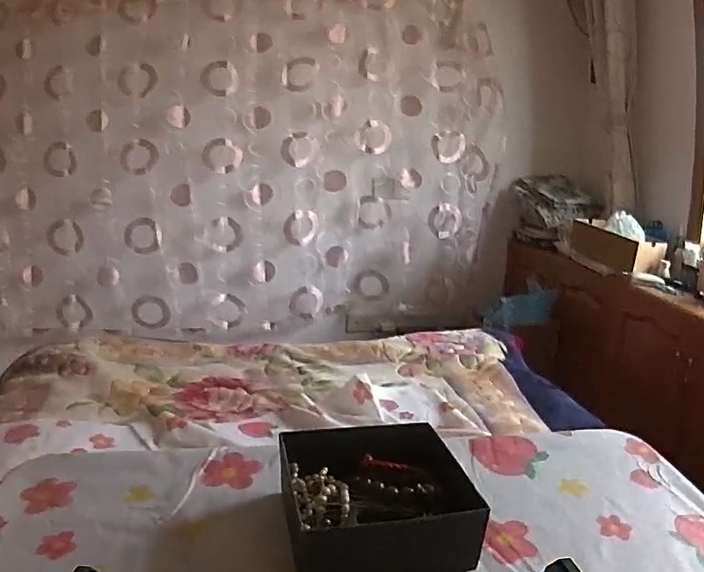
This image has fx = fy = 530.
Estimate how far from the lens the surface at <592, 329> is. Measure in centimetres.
~182.9 cm
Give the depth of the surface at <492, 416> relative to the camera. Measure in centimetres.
~113.4 cm
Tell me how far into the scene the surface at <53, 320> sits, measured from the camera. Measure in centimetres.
~196.3 cm
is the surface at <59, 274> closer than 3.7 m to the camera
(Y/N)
Y
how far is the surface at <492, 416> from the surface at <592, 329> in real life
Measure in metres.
~0.916 m
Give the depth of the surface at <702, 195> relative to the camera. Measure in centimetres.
~173.3 cm
